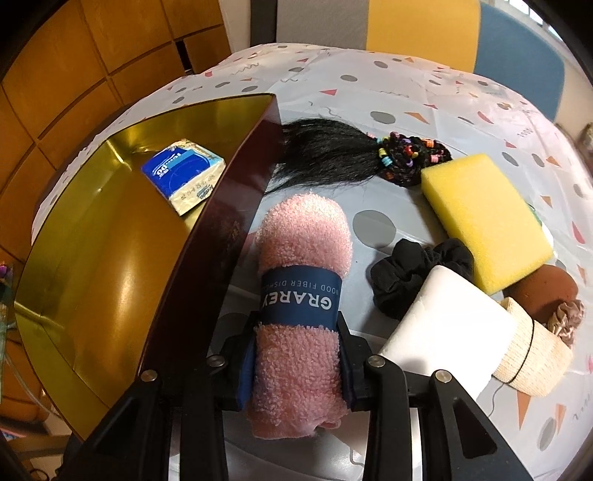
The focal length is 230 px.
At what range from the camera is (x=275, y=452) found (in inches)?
3.56

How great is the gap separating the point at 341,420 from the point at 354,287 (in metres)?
0.077

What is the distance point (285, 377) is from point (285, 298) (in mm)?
32

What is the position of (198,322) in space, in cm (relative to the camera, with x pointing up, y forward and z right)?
(-3.2, 10.5, -4.9)

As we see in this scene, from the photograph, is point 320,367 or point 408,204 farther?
point 408,204

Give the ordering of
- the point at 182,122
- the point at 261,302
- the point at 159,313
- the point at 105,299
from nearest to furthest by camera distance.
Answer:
the point at 159,313
the point at 261,302
the point at 105,299
the point at 182,122

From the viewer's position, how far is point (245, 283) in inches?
5.46

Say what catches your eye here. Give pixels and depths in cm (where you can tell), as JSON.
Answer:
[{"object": "white foam block", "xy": [441, 329], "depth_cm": 8.0}, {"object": "beige bandage roll", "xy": [534, 352]}, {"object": "black scrunchie", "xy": [404, 273], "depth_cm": 11.5}, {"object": "tissue pack", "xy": [184, 175], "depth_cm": 15.0}, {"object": "yellow sponge", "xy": [486, 218], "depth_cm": 10.8}, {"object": "rolled pink towel", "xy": [302, 307], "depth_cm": 9.1}]

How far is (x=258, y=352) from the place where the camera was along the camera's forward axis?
8.8 centimetres

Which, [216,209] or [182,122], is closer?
[216,209]

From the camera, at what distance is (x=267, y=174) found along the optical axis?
0.547ft

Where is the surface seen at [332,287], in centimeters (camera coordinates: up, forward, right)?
(-1.3, 9.8, 1.6)

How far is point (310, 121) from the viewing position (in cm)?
17.0

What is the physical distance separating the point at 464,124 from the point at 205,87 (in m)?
0.483

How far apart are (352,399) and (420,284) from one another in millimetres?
74

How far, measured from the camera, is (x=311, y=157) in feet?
0.522

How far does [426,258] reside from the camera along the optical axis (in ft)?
0.358

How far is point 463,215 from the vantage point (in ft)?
0.378
